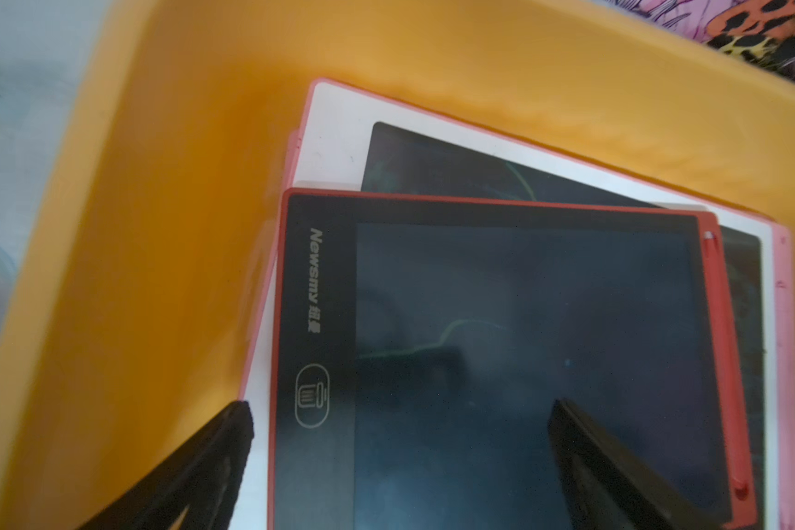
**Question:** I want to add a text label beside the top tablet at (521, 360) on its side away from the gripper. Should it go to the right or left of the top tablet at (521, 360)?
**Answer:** right

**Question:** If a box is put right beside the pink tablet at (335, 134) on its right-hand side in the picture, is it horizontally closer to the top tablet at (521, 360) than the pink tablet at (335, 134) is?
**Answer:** yes

